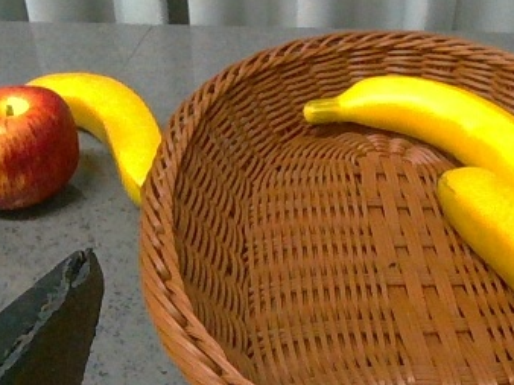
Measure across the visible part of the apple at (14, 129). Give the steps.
True size ≈ 7.4 cm
Edges: (14, 85), (14, 209)
Size in pixels = 209 - 85 = 124 px
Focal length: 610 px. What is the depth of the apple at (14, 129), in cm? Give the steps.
Distance from the camera = focal length · true size / size in pixels = 610 · 7.4 / 124 = 36.4 cm
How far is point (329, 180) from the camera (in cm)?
37.4
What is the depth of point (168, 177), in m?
0.288
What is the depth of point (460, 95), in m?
0.388
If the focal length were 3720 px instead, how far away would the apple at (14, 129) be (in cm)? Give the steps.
Distance from the camera = focal length · true size / size in pixels = 3720 · 7.4 / 124 = 222.0 cm
